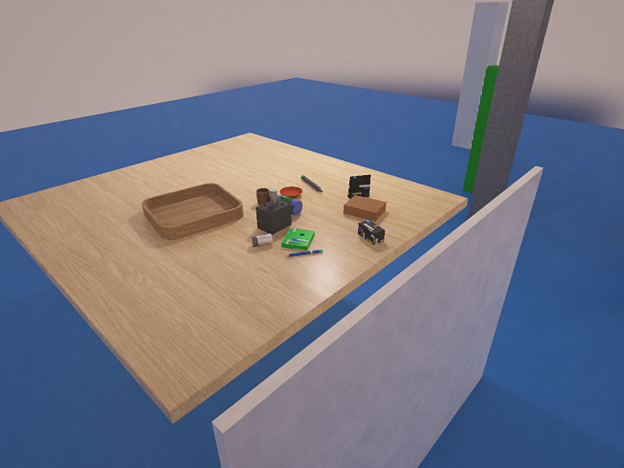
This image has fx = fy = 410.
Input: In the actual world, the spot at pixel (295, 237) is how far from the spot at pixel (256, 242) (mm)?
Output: 97
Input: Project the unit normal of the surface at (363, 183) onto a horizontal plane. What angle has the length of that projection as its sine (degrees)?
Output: 90
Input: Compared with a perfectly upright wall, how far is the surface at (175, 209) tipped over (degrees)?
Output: 90
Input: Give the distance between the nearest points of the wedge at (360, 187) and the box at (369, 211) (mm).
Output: 34
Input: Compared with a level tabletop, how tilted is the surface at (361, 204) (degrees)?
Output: 1
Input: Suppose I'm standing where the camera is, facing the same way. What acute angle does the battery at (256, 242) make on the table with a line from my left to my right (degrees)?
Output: 19
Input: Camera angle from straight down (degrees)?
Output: 60
